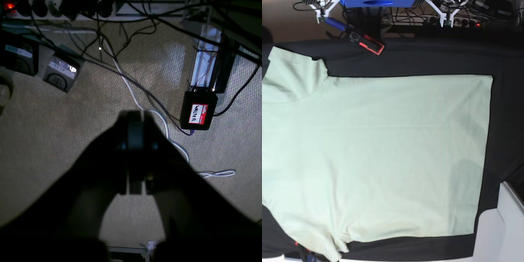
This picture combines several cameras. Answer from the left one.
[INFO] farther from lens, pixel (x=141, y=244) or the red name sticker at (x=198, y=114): Pixel (x=141, y=244)
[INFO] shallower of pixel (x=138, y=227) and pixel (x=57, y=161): Pixel (x=57, y=161)
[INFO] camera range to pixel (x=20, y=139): 35.7 in
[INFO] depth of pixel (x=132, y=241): 47.3 in
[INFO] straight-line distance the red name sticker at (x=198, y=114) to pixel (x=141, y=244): 36.4 in
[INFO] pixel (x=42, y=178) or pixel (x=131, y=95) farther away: Pixel (x=42, y=178)
